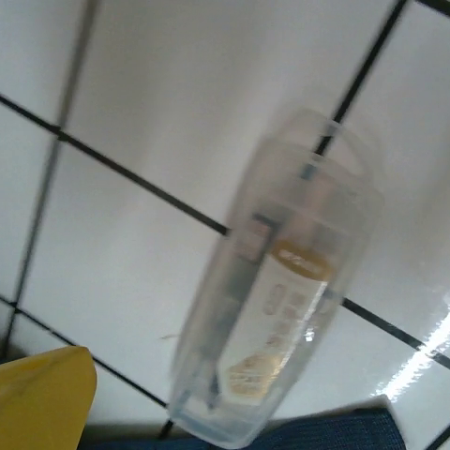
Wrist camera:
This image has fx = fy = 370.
**Question:** Is the case at 277,291 inside 0.63 inches of the manipulator's finger tips? Answer yes or no.
**Answer:** no

